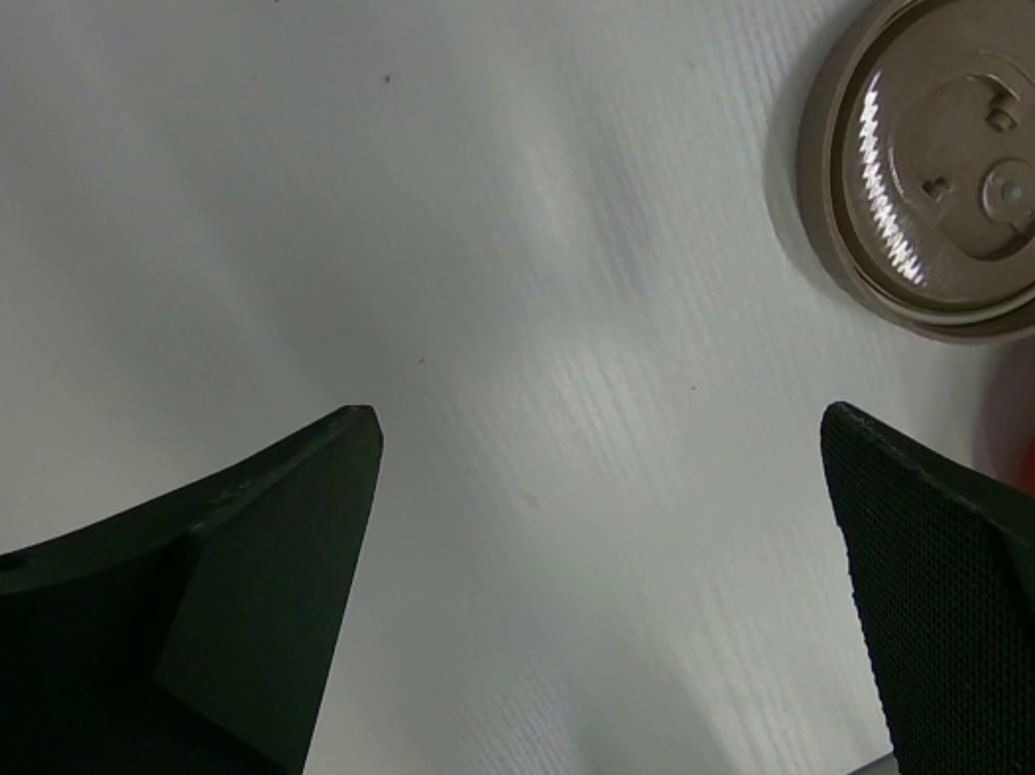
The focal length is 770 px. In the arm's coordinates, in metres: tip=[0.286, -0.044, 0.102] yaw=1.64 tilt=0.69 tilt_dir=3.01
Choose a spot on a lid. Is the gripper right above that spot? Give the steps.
Lid: pixel (986, 142)
Where the gripper would land: (552, 335)
Gap right in the image: about 0.136 m
Gap up in the image: about 0.056 m
Image right, in the arm's axes = (cos(yaw), sin(yaw)) = (cos(1.64), sin(1.64)) = (-0.069, 0.998)
Image up, in the arm's axes = (-sin(yaw), cos(yaw)) = (-0.998, -0.069)
Move = gap right * image right + gap up * image up = 0.136 * (-0.069, 0.998) + 0.056 * (-0.998, -0.069) = (-0.065, 0.132) m
Target = tip + move = (0.286, -0.044) + (-0.065, 0.132) = (0.221, 0.088) m
Distance to move = sqrt((-0.065)^2 + 0.132^2) = 0.147 m
Lined up (within 0.02 m)? 0.147 >= 0.02, so no
